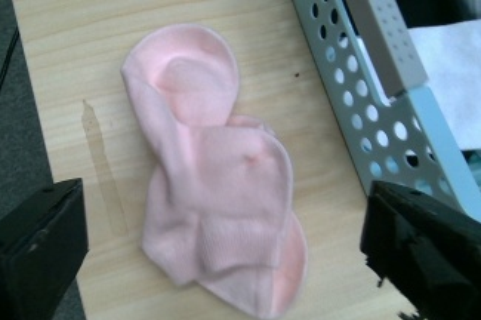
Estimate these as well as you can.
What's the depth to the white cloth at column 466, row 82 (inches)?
around 7.8 inches
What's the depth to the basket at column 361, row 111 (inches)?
around 7.3 inches
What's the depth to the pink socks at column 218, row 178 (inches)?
around 7.5 inches
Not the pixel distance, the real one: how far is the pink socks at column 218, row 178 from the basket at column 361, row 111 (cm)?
around 9.1 centimeters
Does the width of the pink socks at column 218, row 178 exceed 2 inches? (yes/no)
yes
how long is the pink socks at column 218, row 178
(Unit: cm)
around 17.6 centimeters
